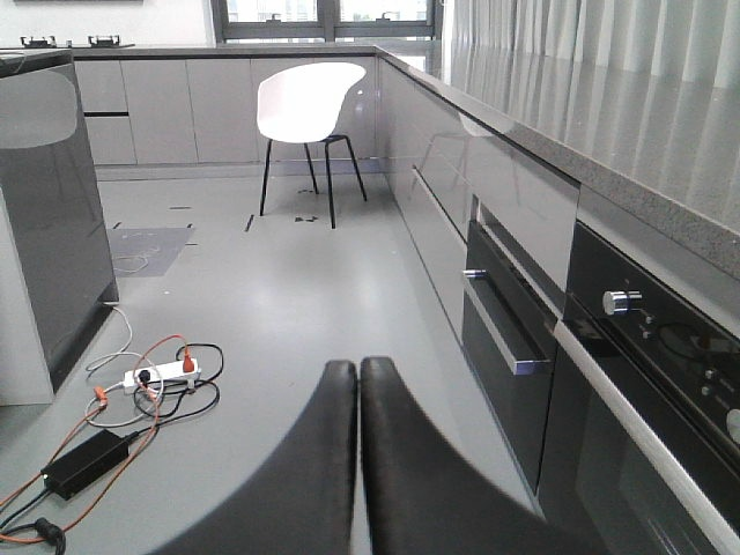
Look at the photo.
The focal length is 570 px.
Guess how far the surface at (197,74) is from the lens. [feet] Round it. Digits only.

12

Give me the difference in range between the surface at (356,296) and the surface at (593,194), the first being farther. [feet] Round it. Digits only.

5

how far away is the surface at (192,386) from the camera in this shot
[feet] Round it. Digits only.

6

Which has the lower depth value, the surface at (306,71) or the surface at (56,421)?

surface at (56,421)

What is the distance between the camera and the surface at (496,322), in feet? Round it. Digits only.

4

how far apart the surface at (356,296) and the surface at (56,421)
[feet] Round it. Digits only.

4

